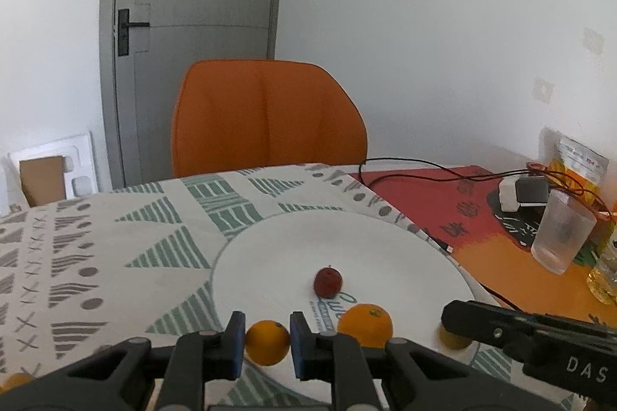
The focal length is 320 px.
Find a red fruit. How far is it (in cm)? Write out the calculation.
Position in the image: (328, 281)
Edges: (327, 266), (327, 298)
Size in pixels = 298 − 266 = 32 px
True size ≈ 2.6 cm
Distance from the camera = focal length × true size ÷ size in pixels = 320 × 2.6 ÷ 32 = 26.0 cm
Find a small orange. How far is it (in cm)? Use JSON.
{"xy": [267, 342], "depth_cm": 12.9}
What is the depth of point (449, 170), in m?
0.585
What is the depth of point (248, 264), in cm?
25.1
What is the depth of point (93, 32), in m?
1.043
